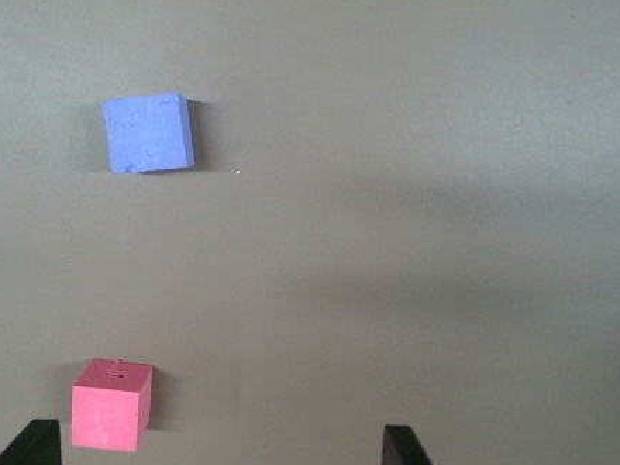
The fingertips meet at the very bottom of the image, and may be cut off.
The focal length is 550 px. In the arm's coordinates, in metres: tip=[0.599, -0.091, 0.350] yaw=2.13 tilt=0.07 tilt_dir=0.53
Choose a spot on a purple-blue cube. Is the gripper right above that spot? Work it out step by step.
Purple-blue cube: at (150, 137)
Spot straight below the gripper: (246, 255)
Error right in the picture ≈ -0.074 m
Error up in the picture ≈ 0.109 m
Picture right, in the arm's axes = (cos(yaw), sin(yaw)) = (cos(2.13), sin(2.13)) = (-0.531, 0.848)
Picture up, in the arm's axes = (-sin(yaw), cos(yaw)) = (-0.848, -0.531)
Move = error right × picture right + error up × picture up = -0.074 × (-0.531, 0.848) + 0.109 × (-0.848, -0.531) = (-0.053, -0.121) m
New position = tip + move = (0.599, -0.091) + (-0.053, -0.121) = (0.546, -0.212) m
Distance to move = √((-0.053)² + (-0.121)²) = 0.132 m
Lined up (within 0.02 m)? 0.132 ≥ 0.02, so no
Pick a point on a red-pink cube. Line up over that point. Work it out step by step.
Red-pink cube: at (113, 391)
Spot straight below the gripper: (246, 255)
Error right in the picture ≈ -0.120 m
Error up in the picture ≈ -0.110 m
Picture right, in the arm's axes = (cos(yaw), sin(yaw)) = (cos(2.13), sin(2.13)) = (-0.531, 0.848)
Picture up, in the arm's axes = (-sin(yaw), cos(yaw)) = (-0.848, -0.531)
Move = error right × picture right + error up × picture up = -0.120 × (-0.531, 0.848) + (-0.110) × (-0.848, -0.531) = (0.157, -0.043) m
New position = tip + move = (0.599, -0.091) + (0.157, -0.043) = (0.756, -0.134) m
Distance to move = √(0.157² + (-0.043)²) = 0.163 m
Already lined up (within 0.02 m)? 0.163 ≥ 0.02, so no
